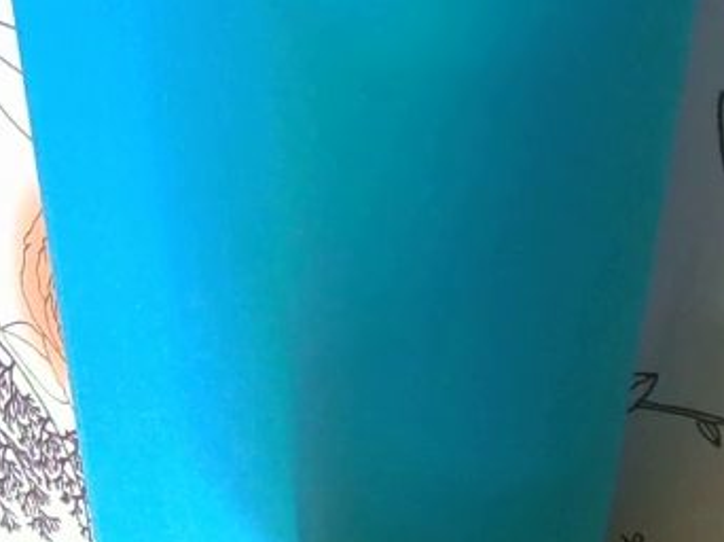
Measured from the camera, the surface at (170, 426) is 107 mm away.
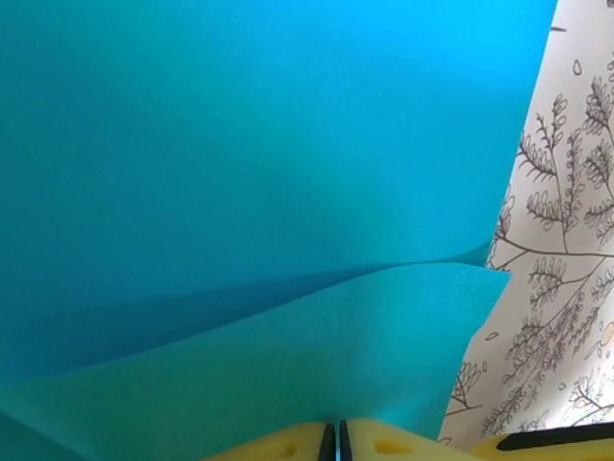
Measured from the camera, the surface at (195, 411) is 72 mm away.
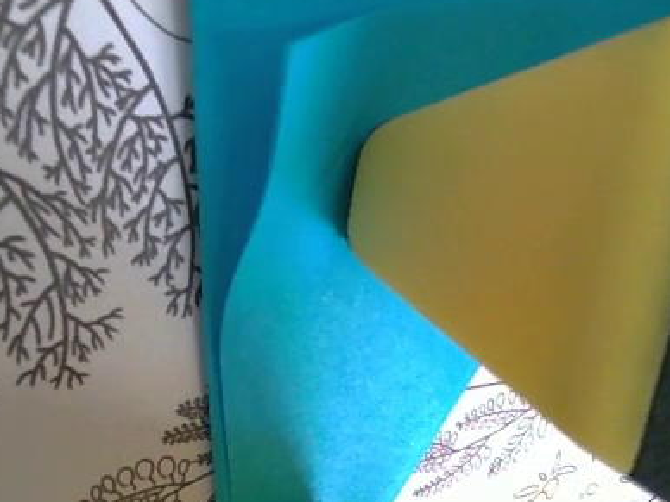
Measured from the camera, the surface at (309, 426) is 86 mm away.
